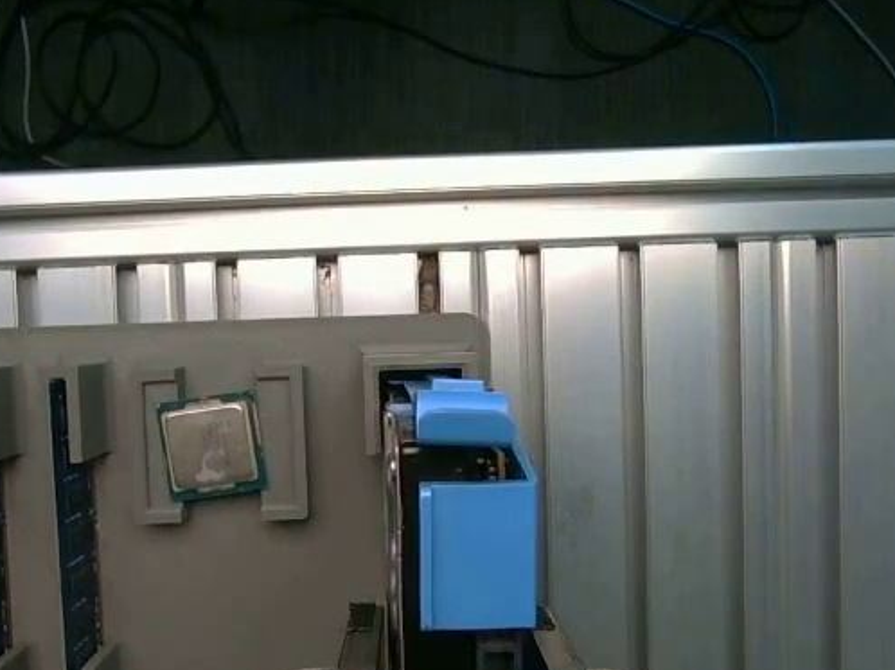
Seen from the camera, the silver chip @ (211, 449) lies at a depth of 26.3cm.
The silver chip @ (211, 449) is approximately 3.3cm in width.
